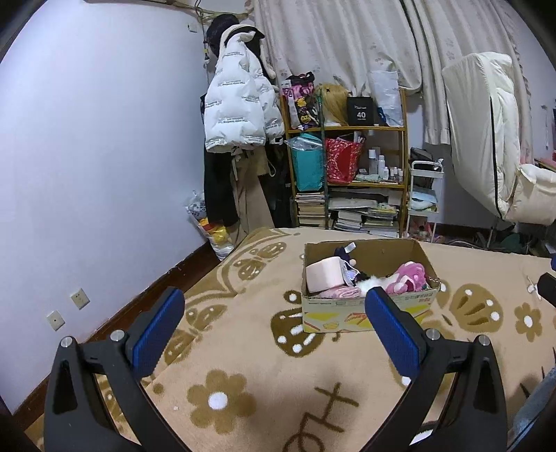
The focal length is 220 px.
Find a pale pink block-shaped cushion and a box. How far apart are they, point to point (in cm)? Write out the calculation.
Pale pink block-shaped cushion: pixel (323, 275), depth ~ 35.7 cm
Box: pixel (379, 258), depth ~ 42.4 cm
Offset in the image plane ~ 14.4 cm
Depth offset = 42.4 - 35.7 = 6.7 cm
Straight-line distance = sqrt(offset in the image plane**2 + depth offset**2) = sqrt(14.4**2 + 6.7**2) = 15.9 cm
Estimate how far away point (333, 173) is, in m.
1.178
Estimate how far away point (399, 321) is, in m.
0.073
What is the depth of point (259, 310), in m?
0.430
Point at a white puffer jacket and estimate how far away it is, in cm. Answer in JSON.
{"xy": [242, 112], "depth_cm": 89.7}
